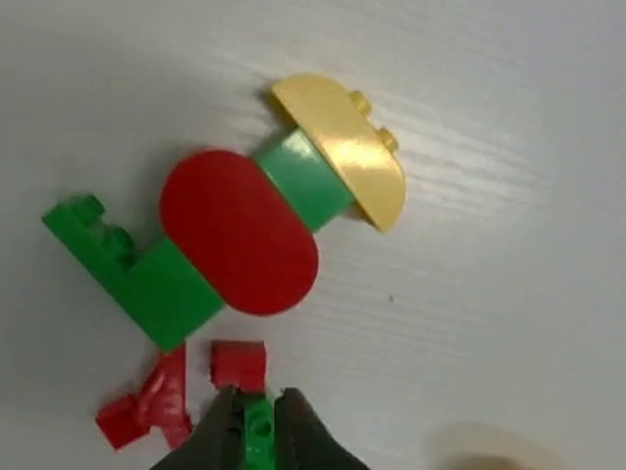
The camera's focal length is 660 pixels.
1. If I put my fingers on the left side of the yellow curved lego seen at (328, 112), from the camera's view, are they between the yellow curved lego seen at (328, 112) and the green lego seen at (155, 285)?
yes
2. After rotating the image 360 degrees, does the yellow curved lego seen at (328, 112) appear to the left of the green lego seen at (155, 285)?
no
